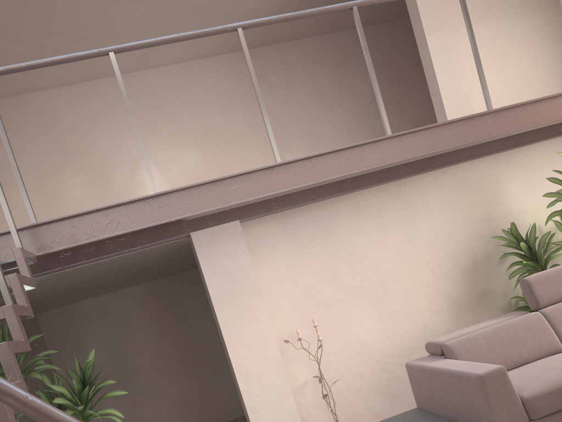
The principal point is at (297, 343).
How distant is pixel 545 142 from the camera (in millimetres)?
4734

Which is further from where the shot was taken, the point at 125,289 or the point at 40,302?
the point at 125,289

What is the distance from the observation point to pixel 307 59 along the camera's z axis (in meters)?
6.05

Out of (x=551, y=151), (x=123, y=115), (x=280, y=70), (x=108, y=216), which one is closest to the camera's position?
(x=108, y=216)

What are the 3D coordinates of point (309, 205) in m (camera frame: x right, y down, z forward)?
(0.10, -1.19, 4.26)

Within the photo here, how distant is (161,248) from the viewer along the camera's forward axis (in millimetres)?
4156

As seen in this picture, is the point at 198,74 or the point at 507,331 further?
the point at 198,74

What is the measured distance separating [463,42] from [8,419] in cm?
489

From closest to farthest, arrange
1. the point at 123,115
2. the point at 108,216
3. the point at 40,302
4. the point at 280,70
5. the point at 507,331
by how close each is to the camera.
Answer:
the point at 108,216 → the point at 507,331 → the point at 40,302 → the point at 123,115 → the point at 280,70

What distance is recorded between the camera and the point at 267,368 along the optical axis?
4038mm

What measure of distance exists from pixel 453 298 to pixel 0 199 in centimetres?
360

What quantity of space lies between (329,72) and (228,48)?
1.26 meters

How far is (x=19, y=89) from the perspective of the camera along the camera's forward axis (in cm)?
529

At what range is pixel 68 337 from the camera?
6120mm

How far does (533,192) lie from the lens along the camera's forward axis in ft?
15.5

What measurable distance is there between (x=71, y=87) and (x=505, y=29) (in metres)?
4.55

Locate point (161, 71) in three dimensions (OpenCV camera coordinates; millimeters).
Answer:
(-1566, -3116, 5697)

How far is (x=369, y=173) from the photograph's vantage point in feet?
14.3

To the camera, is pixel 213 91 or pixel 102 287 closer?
pixel 102 287

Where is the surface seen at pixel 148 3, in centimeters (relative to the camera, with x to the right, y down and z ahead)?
(-137, -312, 455)

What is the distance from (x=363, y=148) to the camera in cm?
361

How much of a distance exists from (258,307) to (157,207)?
43.9 inches

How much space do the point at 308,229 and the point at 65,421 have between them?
3345mm
